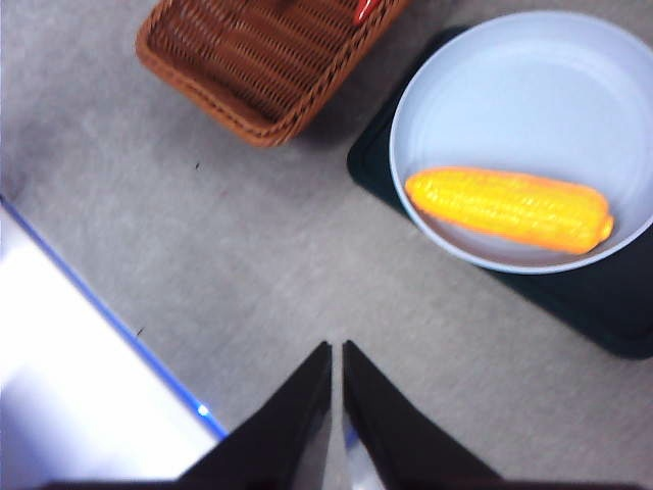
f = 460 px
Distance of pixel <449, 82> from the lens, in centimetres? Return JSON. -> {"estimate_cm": 38.0}
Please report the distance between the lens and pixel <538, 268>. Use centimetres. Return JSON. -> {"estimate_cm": 31.0}
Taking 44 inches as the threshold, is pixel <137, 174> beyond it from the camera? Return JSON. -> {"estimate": false}
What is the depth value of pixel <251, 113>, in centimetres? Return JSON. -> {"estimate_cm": 39.9}
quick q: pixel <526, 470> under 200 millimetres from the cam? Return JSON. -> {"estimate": false}
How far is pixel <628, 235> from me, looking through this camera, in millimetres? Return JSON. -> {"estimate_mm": 303}
